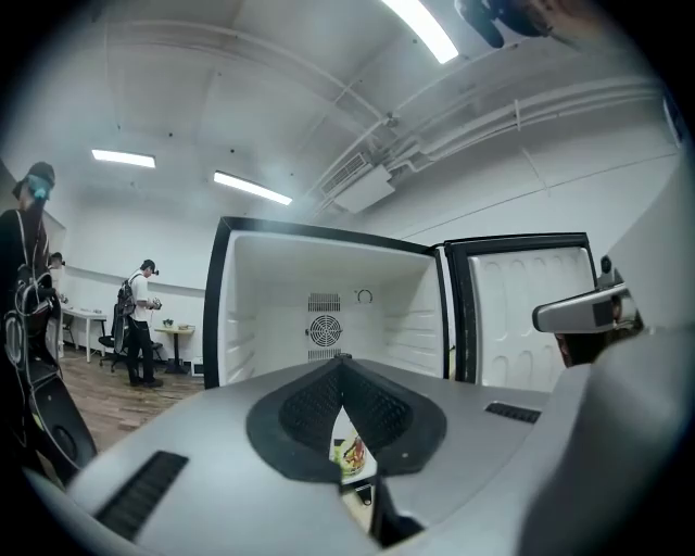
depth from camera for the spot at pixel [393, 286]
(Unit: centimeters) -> 44 cm
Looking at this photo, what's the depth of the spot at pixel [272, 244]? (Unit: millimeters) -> 233 mm
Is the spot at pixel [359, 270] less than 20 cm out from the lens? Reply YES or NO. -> NO
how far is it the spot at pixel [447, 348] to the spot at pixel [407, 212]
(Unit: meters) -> 2.39 m
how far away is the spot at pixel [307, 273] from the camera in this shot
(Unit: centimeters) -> 36 cm
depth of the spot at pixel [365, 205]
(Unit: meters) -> 2.62 m
